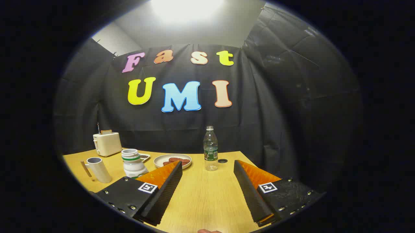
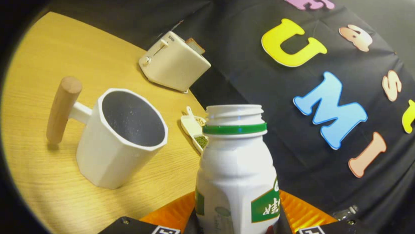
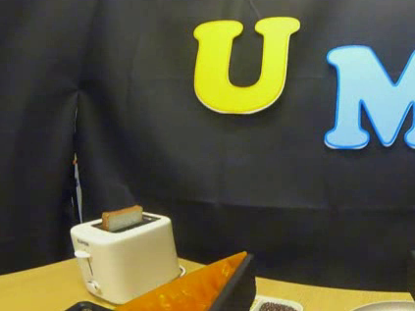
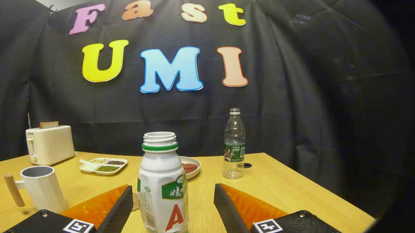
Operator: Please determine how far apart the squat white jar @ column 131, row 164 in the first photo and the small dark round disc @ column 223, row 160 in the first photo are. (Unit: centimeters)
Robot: 48.0 cm.
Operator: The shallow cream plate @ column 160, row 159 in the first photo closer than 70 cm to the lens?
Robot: Yes.
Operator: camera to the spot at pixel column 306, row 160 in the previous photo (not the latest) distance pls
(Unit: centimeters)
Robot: 69.9 cm.
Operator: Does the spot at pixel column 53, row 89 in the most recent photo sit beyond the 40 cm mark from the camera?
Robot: Yes.
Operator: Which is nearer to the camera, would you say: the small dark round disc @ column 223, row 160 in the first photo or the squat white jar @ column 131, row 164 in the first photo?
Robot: The squat white jar.
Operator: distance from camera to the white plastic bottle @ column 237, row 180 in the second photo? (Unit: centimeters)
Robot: 8.0 cm.
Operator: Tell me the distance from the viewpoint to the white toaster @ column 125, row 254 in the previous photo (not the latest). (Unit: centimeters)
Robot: 54.8 cm.
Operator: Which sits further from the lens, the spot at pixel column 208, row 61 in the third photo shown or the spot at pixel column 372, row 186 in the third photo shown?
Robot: The spot at pixel column 208, row 61 in the third photo shown.
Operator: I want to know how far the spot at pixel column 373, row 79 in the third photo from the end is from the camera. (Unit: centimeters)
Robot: 45.7 cm.
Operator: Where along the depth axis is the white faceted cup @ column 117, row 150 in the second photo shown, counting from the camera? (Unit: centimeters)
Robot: 11.6 cm.
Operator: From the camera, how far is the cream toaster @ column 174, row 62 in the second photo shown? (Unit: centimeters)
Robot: 43.6 cm.
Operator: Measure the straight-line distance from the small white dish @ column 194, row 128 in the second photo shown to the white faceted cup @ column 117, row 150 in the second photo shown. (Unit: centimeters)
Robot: 31.0 cm.
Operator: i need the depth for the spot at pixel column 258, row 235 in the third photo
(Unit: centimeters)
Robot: 76.2 cm.
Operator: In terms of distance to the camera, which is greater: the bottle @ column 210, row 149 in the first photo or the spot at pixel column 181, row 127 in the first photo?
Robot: The spot at pixel column 181, row 127 in the first photo.
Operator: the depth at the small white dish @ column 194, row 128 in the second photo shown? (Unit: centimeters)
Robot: 42.3 cm.
